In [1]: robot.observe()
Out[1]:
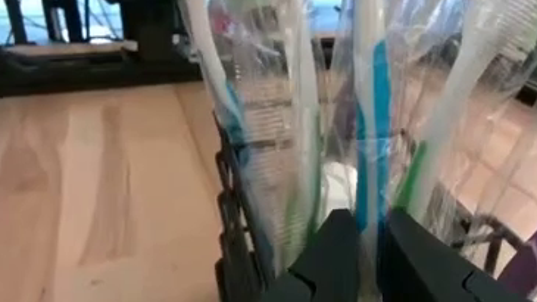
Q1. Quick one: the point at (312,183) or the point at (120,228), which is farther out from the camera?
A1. Of the point at (120,228) and the point at (312,183), the one farther from the camera is the point at (120,228).

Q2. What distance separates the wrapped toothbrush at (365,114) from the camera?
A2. In camera coordinates, the wrapped toothbrush at (365,114) has a depth of 4.0 in.

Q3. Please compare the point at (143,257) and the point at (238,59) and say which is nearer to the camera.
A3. Comparing the point at (143,257) and the point at (238,59), the smaller distance from the camera belongs to the point at (238,59).

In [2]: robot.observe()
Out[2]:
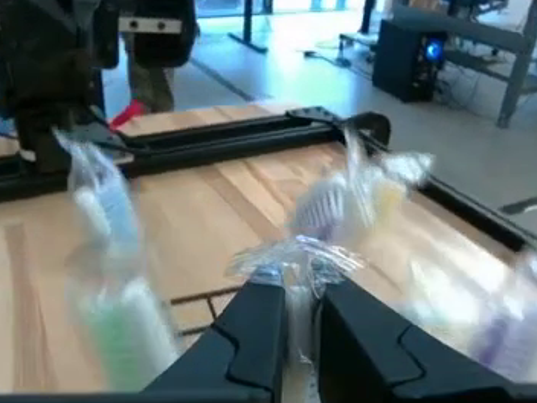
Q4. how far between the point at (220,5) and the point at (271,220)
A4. Measured point to point, the point at (220,5) and the point at (271,220) are 172.1 in apart.

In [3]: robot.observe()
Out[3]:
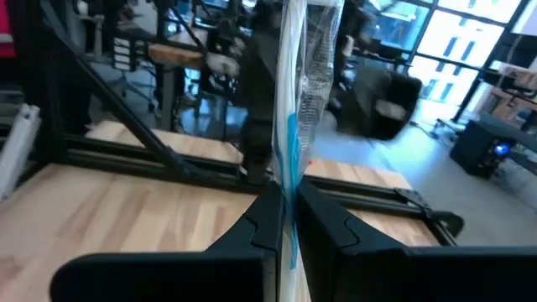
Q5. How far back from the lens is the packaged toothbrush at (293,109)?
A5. Relative to the camera, the packaged toothbrush at (293,109) sits at a depth of 4.0 in.

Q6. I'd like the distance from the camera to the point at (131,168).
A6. The camera is separated from the point at (131,168) by 19.1 in.

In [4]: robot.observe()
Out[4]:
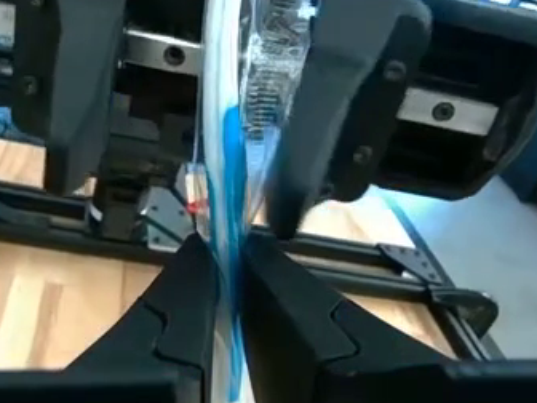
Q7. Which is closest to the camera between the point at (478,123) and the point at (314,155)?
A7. Of the point at (314,155) and the point at (478,123), the one nearer the lens is the point at (314,155).

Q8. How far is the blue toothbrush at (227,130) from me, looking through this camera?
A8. The blue toothbrush at (227,130) has a depth from the camera of 4.0 in.

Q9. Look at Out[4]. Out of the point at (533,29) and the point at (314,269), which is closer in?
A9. The point at (533,29) and the point at (314,269) differ in depth, and the closer of them is the point at (533,29).

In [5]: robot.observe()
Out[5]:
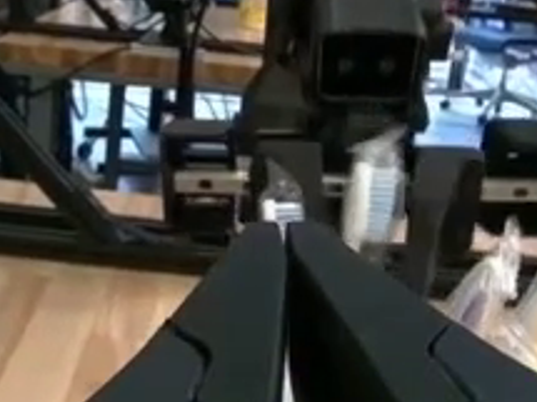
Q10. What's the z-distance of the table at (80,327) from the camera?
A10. The depth of the table at (80,327) is 23.2 in.

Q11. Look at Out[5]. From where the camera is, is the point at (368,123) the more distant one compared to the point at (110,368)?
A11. Nope

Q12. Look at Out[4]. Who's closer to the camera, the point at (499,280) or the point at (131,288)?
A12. Measured from the camera, the closer of the point at (499,280) and the point at (131,288) is the point at (131,288).

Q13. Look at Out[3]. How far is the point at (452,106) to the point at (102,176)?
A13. The straight-line distance between the point at (452,106) and the point at (102,176) is 206.1 in.

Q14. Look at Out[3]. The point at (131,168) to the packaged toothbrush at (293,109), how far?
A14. As the crow flies, the point at (131,168) to the packaged toothbrush at (293,109) is 18.2 in.

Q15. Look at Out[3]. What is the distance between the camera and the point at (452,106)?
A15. The point at (452,106) lies at roughly 174.5 in from the camera.

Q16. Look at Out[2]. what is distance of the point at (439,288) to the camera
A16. The point at (439,288) sits 16.4 in from the camera.

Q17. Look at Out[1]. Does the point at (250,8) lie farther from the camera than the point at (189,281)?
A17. Nope

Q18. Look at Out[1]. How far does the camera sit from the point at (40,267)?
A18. From where the picture was taken, the point at (40,267) is about 10.8 in away.

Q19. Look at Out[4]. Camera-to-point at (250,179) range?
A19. The distance from the camera to the point at (250,179) comes out to 4.2 in.

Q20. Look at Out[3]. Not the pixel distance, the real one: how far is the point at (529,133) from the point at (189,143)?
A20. The distance separating the point at (529,133) and the point at (189,143) is roughly 147.4 in.

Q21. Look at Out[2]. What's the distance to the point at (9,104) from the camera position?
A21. The point at (9,104) lies at roughly 18.3 in from the camera.

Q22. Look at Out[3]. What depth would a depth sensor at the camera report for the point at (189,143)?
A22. The point at (189,143) sits 24.3 in from the camera.

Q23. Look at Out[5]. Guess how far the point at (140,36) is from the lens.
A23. Relative to the camera, the point at (140,36) sits at a depth of 67.4 in.

